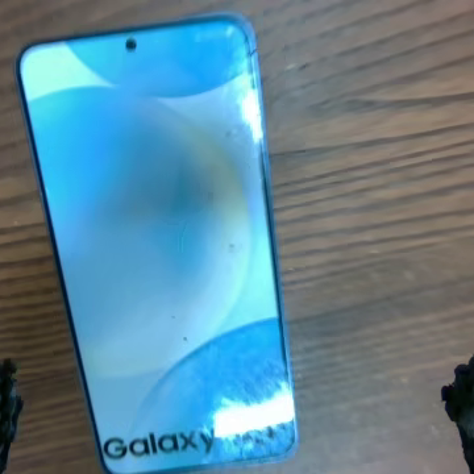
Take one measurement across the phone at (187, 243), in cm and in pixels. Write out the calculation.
Real size: about 7.4 cm
Opposite edges: (56, 260), (273, 233)
Size in pixels = sqrt((273 - 56)^2 + (260 - 233)^2) = 219 px
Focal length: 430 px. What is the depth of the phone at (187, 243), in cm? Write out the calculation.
Distance from the camera = focal length * real size / size in pixels = 430 * 7.4 / 219 = 14.5 cm
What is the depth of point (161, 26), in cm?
13.4
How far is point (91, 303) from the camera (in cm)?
14.7
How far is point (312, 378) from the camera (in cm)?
16.7
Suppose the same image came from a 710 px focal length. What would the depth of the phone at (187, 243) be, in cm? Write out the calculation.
Distance from the camera = focal length * real size / size in pixels = 710 * 7.4 / 219 = 24.0 cm
